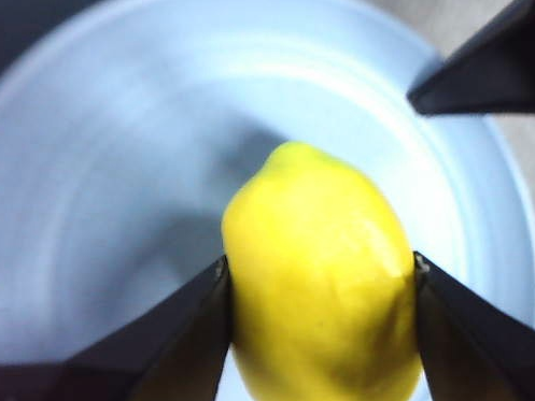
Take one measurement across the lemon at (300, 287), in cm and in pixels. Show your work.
Physical size ≈ 4.4 cm
Endpoints: (232, 294), (412, 276)
Size in the image = sqrt((412 - 232)^2 + (294 - 276)^2) = 181 px
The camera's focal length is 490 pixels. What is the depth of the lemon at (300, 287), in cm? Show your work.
Distance from the camera = focal length * physical size / size in the image = 490 * 4.4 / 181 = 11.9 cm
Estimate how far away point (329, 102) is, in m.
0.213
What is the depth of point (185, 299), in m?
0.102
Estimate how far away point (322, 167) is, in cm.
12.7
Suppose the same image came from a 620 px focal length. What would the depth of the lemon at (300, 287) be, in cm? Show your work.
Distance from the camera = focal length * physical size / size in the image = 620 * 4.4 / 181 = 15.1 cm
